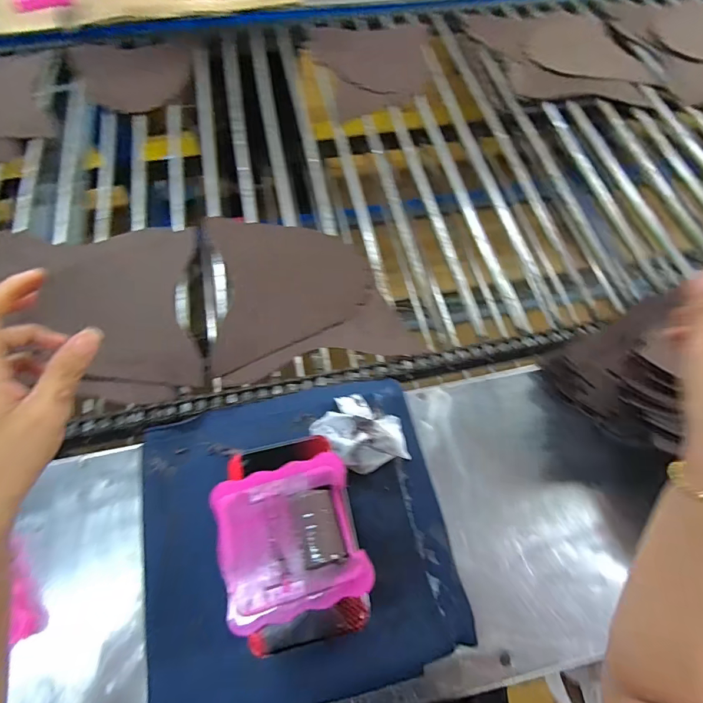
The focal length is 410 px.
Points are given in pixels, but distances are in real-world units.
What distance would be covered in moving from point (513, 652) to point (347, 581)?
222mm

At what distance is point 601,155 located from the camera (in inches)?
28.13

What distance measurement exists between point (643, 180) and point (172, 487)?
34.32 inches

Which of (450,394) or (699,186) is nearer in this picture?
(450,394)

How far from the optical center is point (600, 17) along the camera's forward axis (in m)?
0.91

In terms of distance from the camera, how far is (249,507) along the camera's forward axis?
1.049 feet

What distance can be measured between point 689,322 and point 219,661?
0.49 m

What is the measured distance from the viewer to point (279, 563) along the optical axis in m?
0.30

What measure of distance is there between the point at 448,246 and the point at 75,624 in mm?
640

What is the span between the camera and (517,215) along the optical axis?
25.94 inches

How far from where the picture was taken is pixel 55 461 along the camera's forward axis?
44.1 cm

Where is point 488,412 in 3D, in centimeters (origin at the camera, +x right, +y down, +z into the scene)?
(16.7, 7.4, 49.9)

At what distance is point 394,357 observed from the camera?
53.7 cm

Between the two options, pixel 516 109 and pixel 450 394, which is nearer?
pixel 450 394

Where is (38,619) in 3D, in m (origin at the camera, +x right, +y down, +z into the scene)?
(-0.302, 0.258, 0.394)

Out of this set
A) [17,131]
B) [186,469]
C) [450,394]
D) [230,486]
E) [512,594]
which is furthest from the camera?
[17,131]

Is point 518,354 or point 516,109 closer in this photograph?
point 518,354

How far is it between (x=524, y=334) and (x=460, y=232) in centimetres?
21.7

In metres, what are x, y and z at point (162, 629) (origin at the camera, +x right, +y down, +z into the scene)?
(-0.182, 0.268, 0.394)

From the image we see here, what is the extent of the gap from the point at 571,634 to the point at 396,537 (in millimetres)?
190

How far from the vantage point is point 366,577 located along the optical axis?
1.008ft

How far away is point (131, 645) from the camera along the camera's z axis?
38.4 centimetres

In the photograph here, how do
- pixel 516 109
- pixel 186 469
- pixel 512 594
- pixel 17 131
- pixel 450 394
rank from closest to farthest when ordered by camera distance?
pixel 512 594, pixel 186 469, pixel 450 394, pixel 516 109, pixel 17 131
